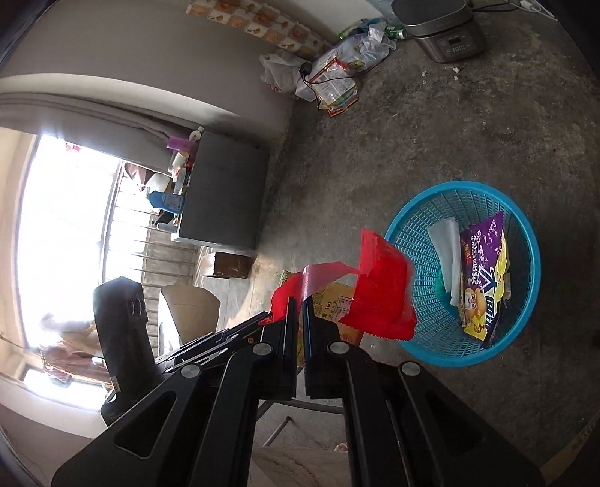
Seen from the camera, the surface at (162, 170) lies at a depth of 117.8 centimeters.
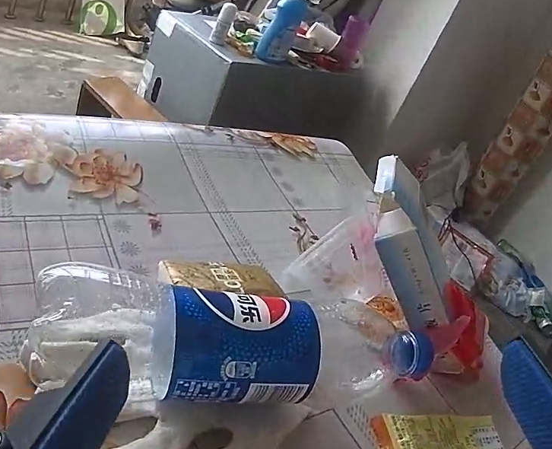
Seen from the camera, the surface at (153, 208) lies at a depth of 38.4 centimeters.
